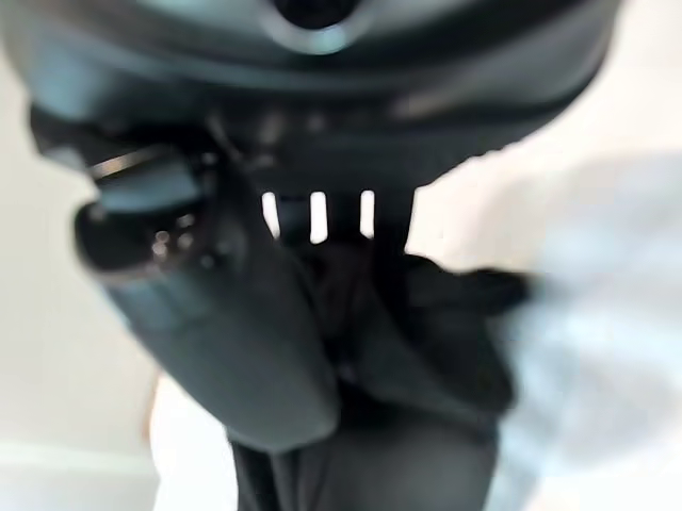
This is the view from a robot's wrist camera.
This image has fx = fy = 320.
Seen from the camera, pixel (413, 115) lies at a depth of 5.4 centimetres.
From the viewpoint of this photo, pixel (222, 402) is 7.3 centimetres away.
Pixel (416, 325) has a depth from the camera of 11.4 centimetres.
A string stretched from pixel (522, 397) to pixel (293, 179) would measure 16.0 centimetres.
